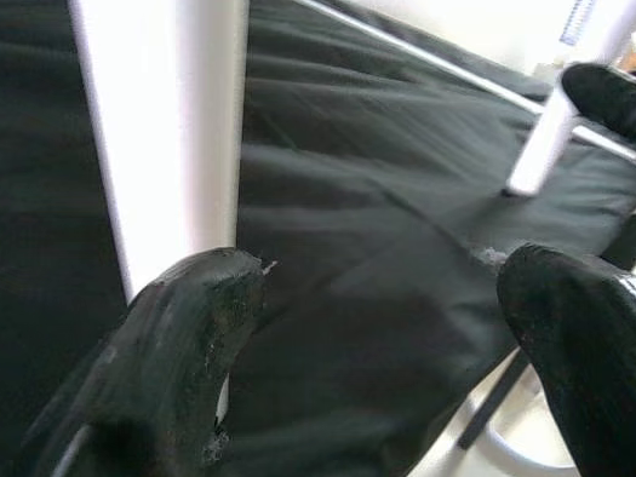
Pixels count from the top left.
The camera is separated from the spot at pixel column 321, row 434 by 0.232 metres.
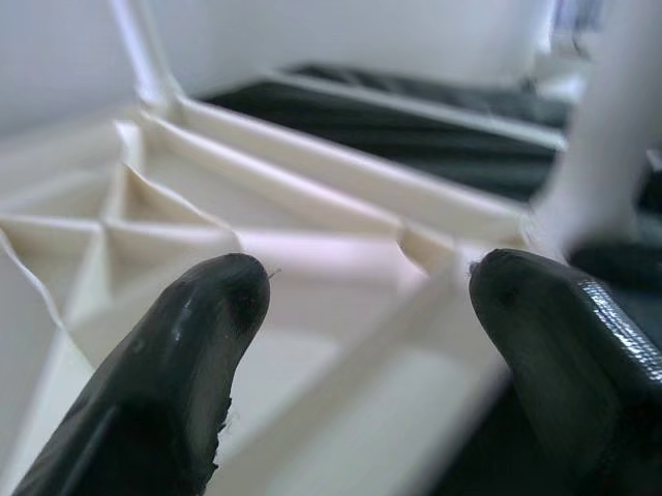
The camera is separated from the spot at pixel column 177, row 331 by 0.065 metres.
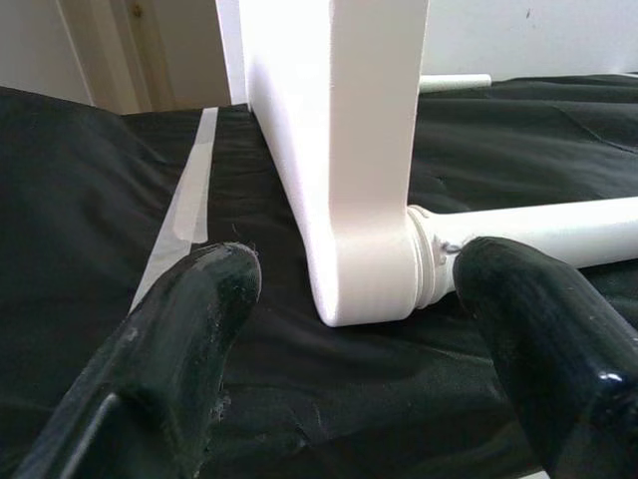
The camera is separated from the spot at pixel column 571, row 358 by 0.061 metres.
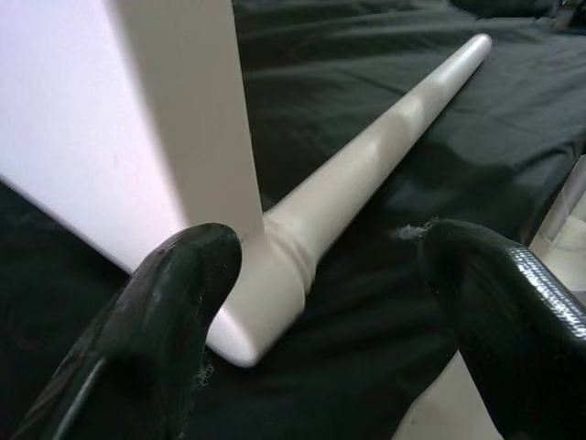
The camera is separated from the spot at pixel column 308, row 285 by 0.194 metres.
